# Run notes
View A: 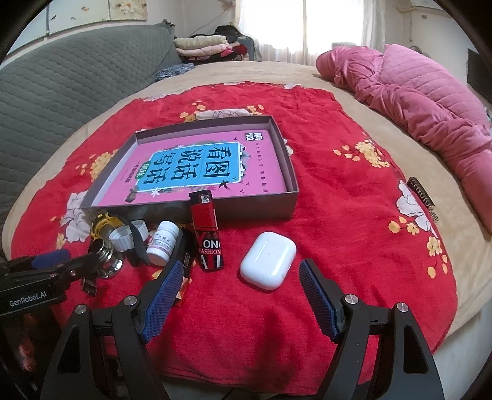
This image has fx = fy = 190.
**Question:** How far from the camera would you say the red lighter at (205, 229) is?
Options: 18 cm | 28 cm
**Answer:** 18 cm

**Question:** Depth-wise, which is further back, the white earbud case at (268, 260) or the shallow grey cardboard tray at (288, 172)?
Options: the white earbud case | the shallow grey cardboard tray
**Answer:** the shallow grey cardboard tray

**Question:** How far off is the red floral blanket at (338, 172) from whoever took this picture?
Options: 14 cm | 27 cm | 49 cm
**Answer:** 27 cm

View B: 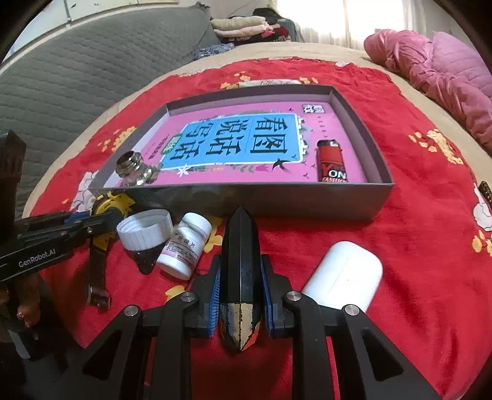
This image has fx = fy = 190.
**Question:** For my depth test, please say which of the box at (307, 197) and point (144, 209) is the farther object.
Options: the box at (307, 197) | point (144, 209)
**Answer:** point (144, 209)

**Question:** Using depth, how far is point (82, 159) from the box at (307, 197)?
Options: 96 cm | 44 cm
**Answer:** 44 cm

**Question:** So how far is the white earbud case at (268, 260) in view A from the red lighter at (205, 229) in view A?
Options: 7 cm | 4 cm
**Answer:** 7 cm

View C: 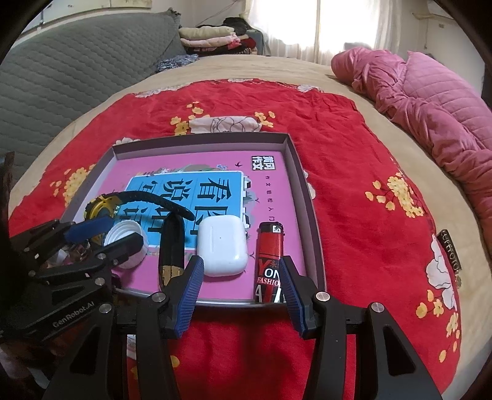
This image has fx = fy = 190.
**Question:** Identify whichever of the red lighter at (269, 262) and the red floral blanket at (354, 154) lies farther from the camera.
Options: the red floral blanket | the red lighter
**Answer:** the red floral blanket

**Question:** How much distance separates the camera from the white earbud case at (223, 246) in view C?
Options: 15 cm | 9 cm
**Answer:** 15 cm

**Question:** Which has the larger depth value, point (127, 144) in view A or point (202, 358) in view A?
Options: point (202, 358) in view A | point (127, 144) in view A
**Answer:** point (127, 144) in view A

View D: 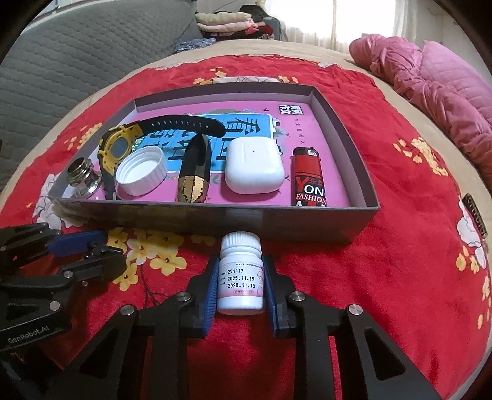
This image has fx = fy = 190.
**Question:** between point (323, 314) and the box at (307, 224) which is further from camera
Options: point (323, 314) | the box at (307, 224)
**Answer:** the box at (307, 224)

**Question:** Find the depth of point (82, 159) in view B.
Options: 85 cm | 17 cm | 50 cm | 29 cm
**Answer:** 29 cm

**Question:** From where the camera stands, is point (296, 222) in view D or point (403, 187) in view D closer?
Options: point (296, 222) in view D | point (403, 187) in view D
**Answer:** point (296, 222) in view D

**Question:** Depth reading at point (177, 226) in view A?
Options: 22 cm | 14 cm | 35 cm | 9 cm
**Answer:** 22 cm

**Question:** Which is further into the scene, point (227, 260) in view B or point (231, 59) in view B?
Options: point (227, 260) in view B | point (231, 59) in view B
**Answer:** point (231, 59) in view B

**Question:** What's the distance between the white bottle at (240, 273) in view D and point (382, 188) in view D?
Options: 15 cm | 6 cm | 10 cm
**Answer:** 15 cm

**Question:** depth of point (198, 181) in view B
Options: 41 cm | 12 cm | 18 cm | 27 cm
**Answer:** 18 cm

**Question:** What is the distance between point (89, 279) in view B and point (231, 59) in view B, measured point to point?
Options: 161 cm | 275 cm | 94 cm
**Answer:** 94 cm

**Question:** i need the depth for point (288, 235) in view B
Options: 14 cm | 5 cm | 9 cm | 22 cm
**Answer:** 14 cm

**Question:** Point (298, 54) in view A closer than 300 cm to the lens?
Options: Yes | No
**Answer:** Yes

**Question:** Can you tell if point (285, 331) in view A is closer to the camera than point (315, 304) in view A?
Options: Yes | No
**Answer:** No

